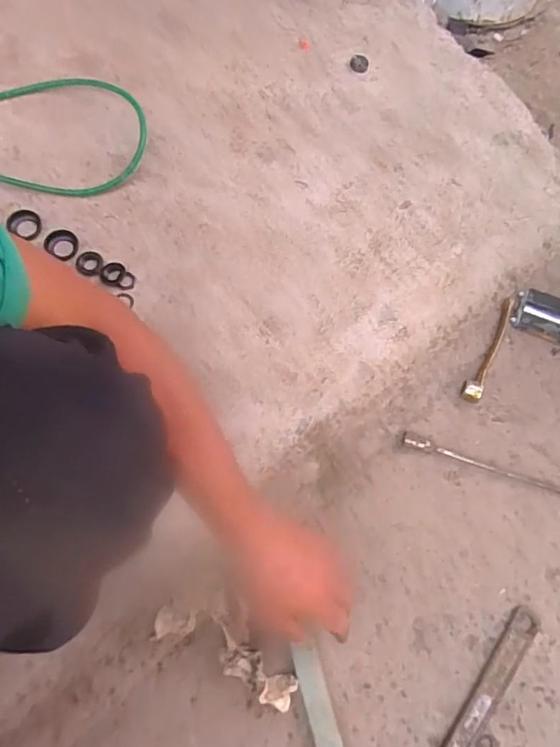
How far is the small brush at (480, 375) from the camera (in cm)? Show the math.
Edge pixels: (508, 296), (468, 402)
Actual size across the line of sight ≈ 17.0 cm
Apparent size = √((508 − 468)² + (402 − 296)²) = 113 px
Focal length ≈ 510 px
Depth = focal length × actual size ÷ apparent size = 510 × 17.0 ÷ 113 = 76.7 cm
